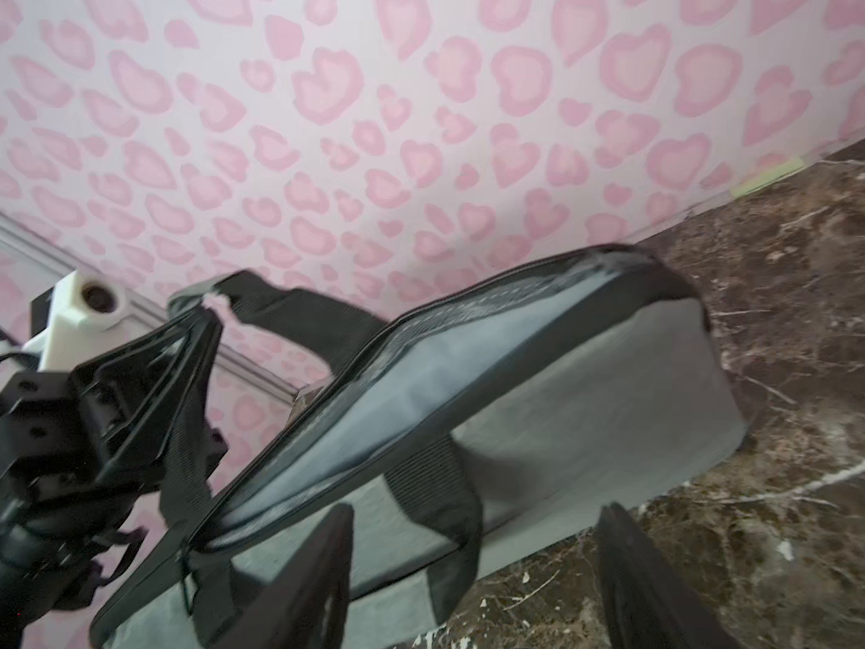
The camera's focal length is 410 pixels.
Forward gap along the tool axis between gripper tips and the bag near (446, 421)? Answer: 63 mm
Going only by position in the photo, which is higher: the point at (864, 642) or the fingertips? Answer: the fingertips
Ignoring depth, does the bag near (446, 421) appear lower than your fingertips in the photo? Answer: no
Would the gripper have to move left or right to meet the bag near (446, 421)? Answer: left
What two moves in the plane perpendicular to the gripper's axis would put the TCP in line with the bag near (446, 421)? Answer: left: 11 mm / down: 30 mm
